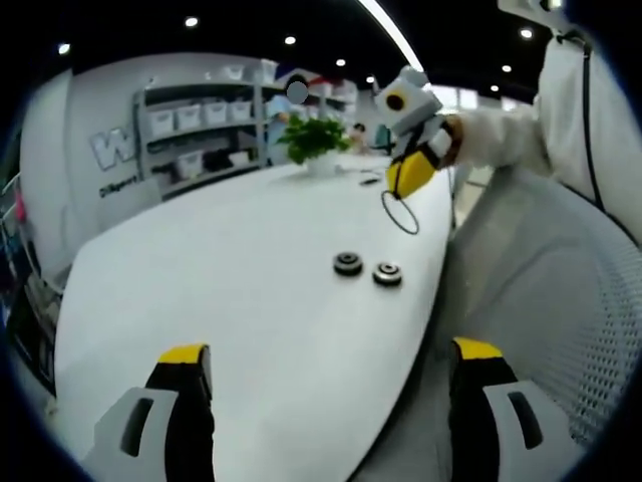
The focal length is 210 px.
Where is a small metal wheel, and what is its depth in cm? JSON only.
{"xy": [348, 265], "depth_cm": 29.5}
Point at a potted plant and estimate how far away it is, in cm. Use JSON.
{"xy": [313, 140], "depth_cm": 86.0}
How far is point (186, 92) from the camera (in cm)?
153.1
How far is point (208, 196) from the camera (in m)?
0.820
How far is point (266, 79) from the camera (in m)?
2.075
